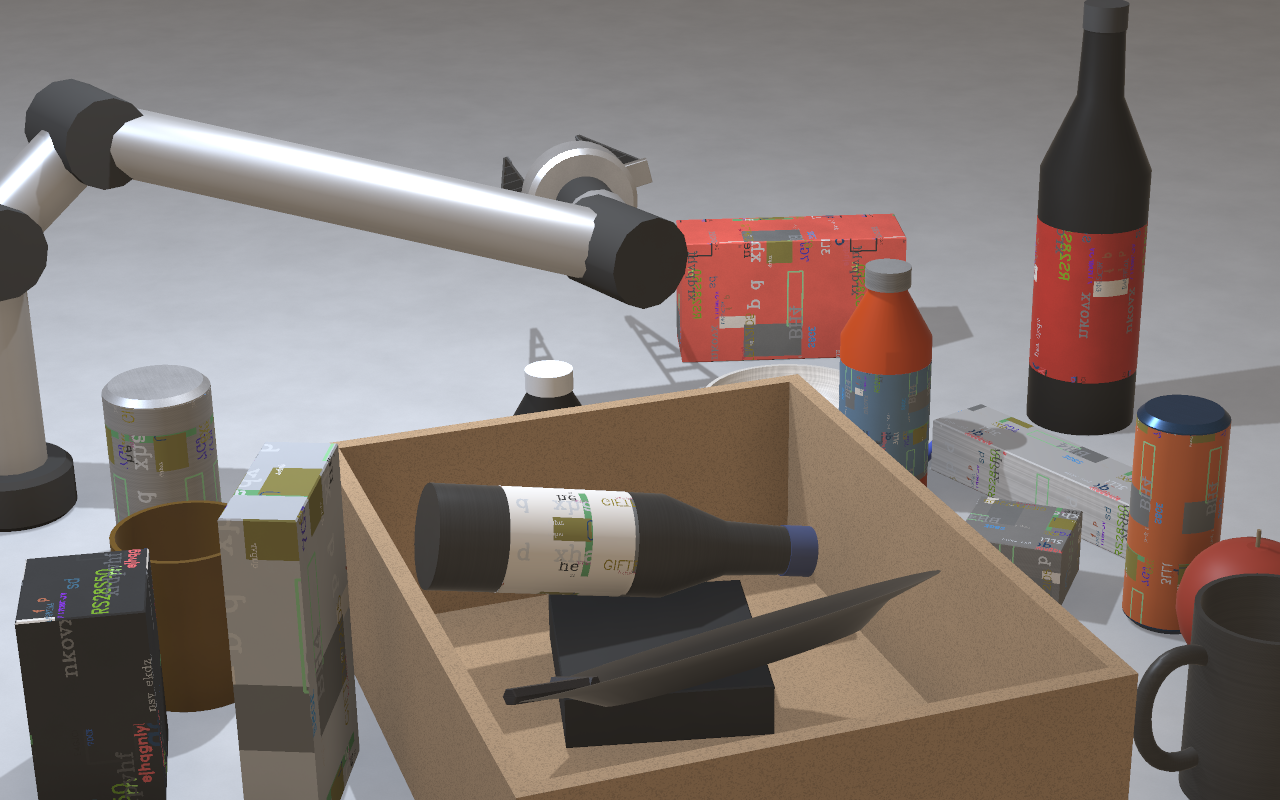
### In this image, which is closer: the bottle at 889,366 or the spot at pixel 692,714?
It's the spot at pixel 692,714.

### What's the spatial distance between the can at 1172,502 and the box at 93,677, in m? Roughly is fine.
Best guess: 0.6 meters.

### please estimate depth for the box at 93,677
In m, please. Roughly is fine.
About 1.1 meters from the camera.

### Depth to the can at 1172,502, please. In m, please. Roughly is fine.
Somewhere near 1.3 meters.

